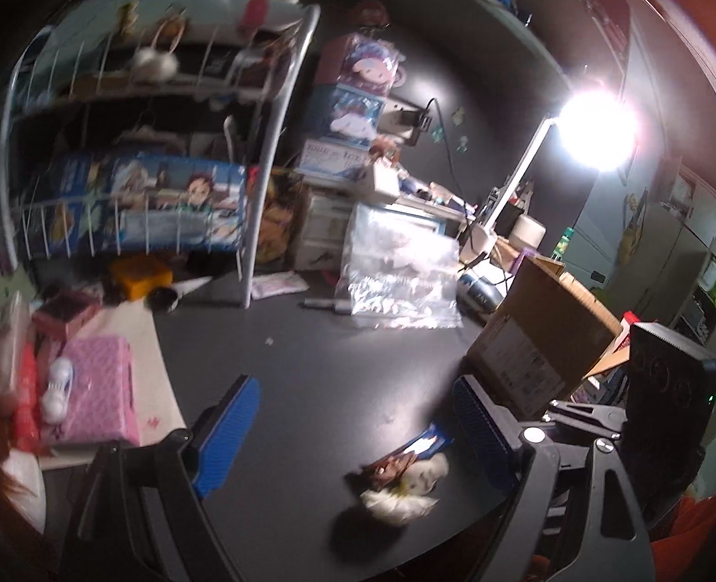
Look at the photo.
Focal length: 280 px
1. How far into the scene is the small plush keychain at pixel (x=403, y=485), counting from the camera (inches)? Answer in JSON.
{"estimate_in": 7.5}
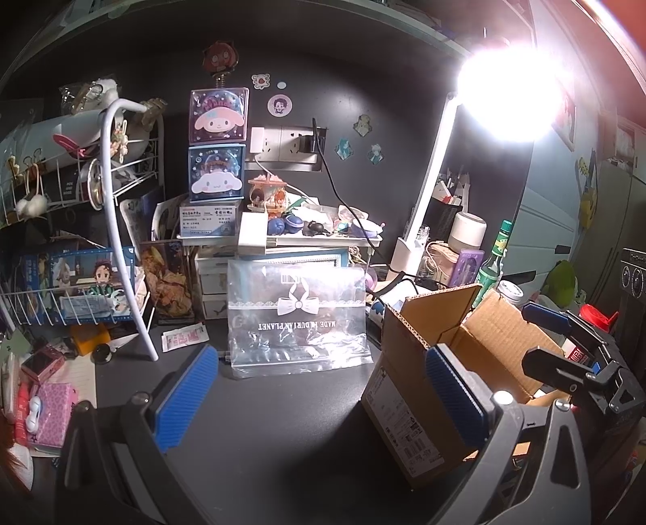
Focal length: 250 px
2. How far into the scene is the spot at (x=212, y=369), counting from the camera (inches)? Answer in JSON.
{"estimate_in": 3.9}
